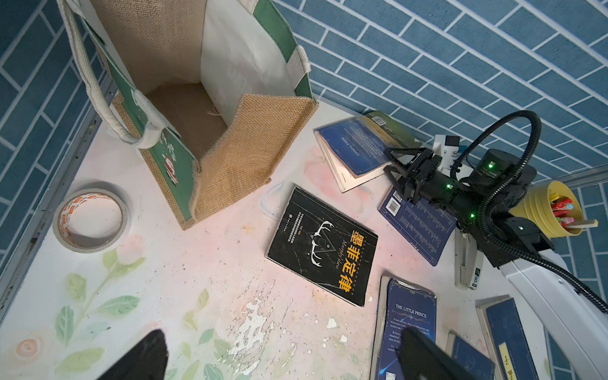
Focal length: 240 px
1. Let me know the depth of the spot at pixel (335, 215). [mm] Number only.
505
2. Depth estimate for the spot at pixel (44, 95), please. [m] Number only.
0.339
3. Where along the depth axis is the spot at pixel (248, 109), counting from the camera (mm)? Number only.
241
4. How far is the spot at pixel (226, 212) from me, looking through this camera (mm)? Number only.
427
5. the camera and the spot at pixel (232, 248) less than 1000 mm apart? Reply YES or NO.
YES.
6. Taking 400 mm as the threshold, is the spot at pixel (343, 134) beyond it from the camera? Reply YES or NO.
YES.
